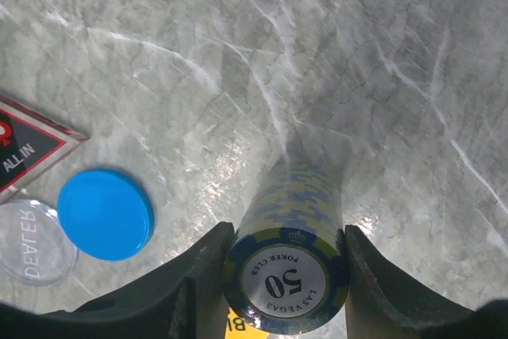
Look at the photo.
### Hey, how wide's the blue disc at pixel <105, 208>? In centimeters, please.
around 5.0 centimeters

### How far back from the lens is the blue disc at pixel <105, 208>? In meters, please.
around 0.201 meters

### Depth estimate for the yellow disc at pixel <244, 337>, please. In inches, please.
around 8.5 inches

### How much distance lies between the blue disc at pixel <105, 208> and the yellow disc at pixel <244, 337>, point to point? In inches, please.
around 4.0 inches

